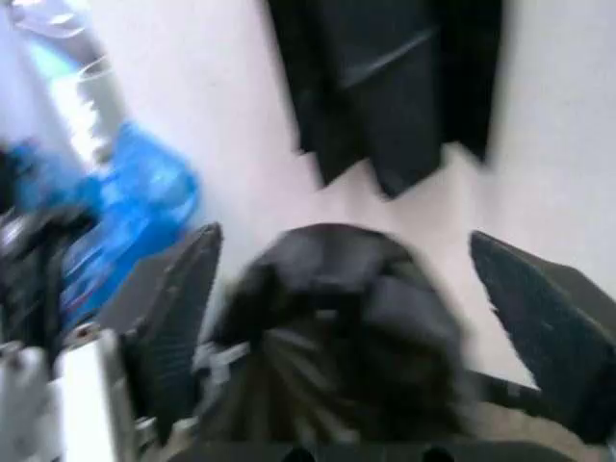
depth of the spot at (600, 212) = 0.369 m
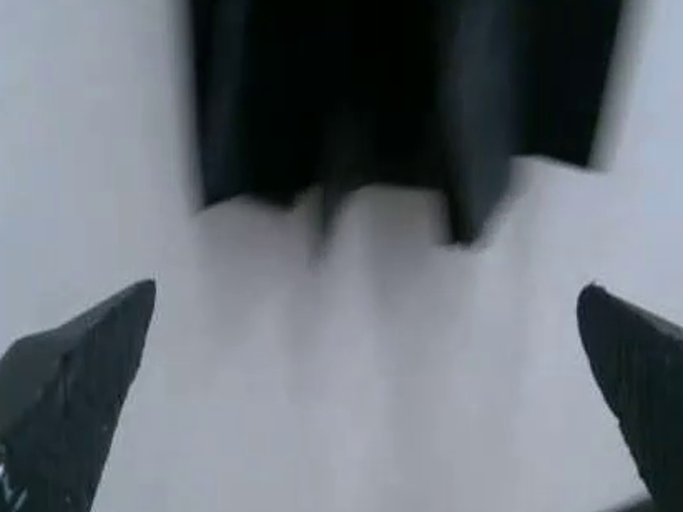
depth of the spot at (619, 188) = 0.481 m
